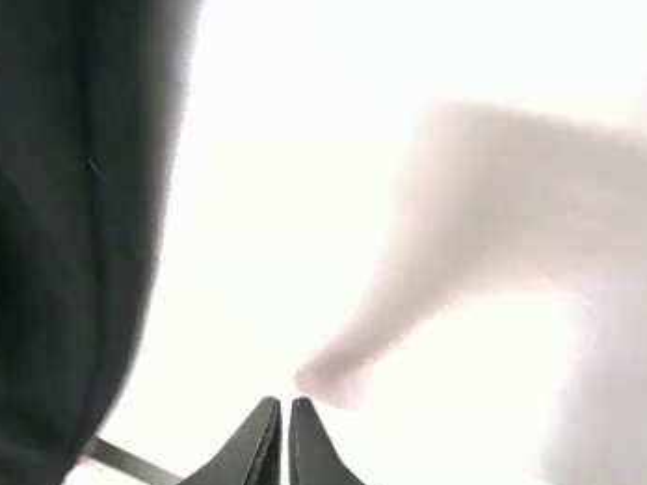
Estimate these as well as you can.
Which has the larger depth value, pixel (413, 177) or pixel (610, 65)? Pixel (413, 177).
What's the distance from my viewpoint to pixel (543, 99)? Roughly is fine. 70 millimeters.
Pixel (543, 99) and pixel (644, 389): distance? Roughly is fine. 48 millimeters.
